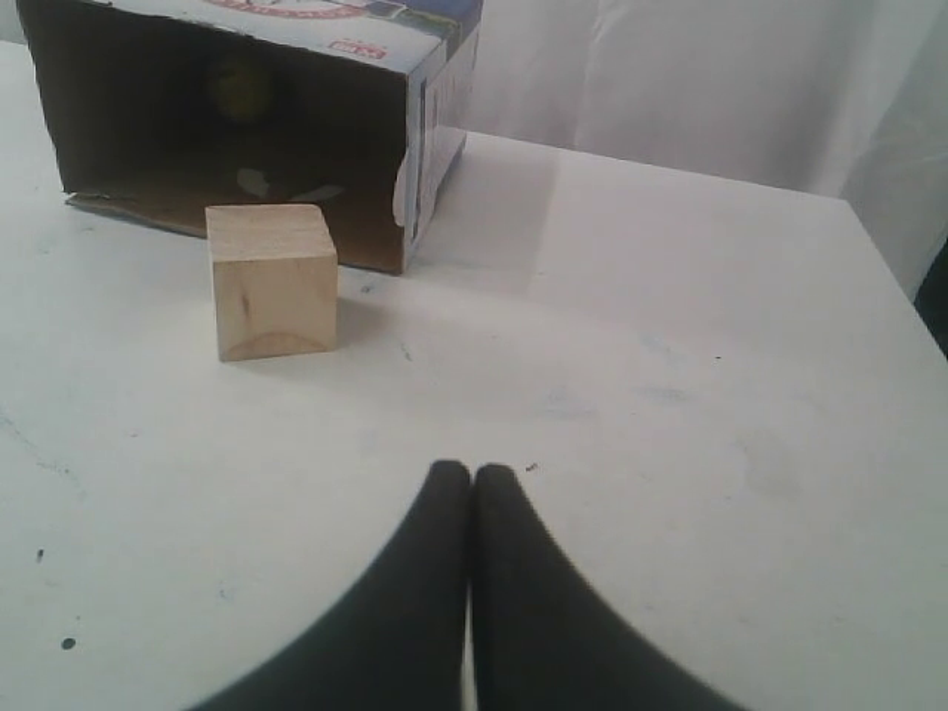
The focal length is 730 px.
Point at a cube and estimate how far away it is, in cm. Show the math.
Pixel: (270, 280)
Edge pixels: (268, 205), (282, 354)
Size in the image = sqrt((282 - 268)**2 + (354 - 205)**2) = 150 px
True size ~ 8.2 cm
Depth = focal length * true size / size in the image = 730 * 8.2 / 150 = 39.9 cm
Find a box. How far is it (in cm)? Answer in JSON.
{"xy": [437, 120], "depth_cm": 49.7}
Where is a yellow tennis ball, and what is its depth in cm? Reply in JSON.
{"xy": [240, 89], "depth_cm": 61.0}
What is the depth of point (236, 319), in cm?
37.2
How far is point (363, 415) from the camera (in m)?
0.364
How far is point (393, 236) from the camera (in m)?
0.507
